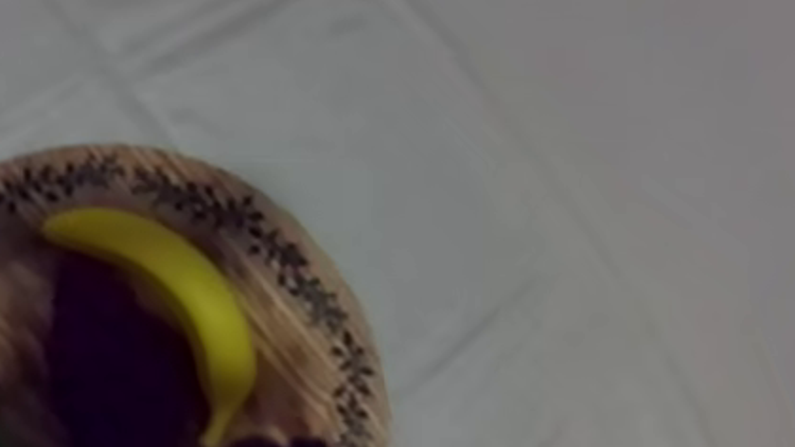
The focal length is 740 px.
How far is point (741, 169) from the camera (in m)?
0.464
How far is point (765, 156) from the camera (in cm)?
46.0
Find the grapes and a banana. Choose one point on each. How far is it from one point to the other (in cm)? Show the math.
Grapes: pixel (114, 381), depth ≈ 33.2 cm
Banana: pixel (175, 300), depth ≈ 36.2 cm
Difference across the image ≈ 4.4 cm
Depth difference = 36.2 - 33.2 = 3.0 cm
Total distance = sqrt(difference across the image^2 + depth difference^2) = sqrt(4.4^2 + 3.0^2) = 5.3 cm
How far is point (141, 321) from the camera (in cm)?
35.3
